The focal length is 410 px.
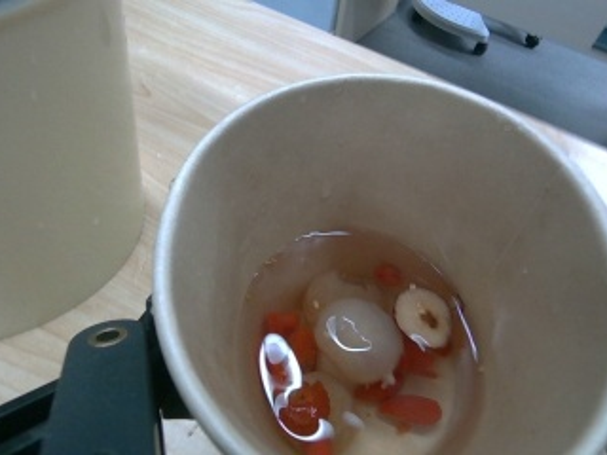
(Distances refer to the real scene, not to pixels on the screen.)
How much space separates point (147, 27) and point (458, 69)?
5.237 ft

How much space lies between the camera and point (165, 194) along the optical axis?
0.247 m

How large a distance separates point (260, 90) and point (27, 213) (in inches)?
8.54

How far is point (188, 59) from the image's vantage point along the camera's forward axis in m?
0.341

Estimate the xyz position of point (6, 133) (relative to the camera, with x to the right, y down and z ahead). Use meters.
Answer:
(-0.086, -0.027, 0.125)

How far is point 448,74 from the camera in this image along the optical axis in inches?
63.93

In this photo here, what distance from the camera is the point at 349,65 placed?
37.1cm

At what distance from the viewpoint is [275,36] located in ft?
1.266

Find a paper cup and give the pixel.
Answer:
(393,275)

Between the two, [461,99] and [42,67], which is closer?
[461,99]

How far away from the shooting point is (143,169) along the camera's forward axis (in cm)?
25.9

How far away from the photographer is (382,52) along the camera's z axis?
1.668 meters

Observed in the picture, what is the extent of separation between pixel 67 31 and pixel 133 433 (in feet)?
0.408

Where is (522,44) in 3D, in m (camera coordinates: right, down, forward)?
(1.055, -0.882, 1.909)

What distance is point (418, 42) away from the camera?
177.1 centimetres

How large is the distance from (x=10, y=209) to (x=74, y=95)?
43 mm

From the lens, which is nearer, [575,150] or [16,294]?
[16,294]

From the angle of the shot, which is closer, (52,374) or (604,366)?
(604,366)
